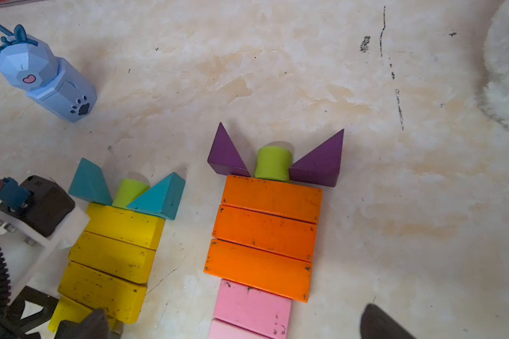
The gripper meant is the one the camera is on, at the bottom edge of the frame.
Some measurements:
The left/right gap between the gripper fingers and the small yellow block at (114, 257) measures one hundred fifteen millimetres left.
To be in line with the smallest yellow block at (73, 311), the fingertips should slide one hundred fifty-one millimetres left.
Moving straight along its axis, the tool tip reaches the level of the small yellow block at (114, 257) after one hundred thirty-two millimetres.
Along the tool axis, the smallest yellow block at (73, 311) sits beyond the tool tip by one hundred four millimetres.
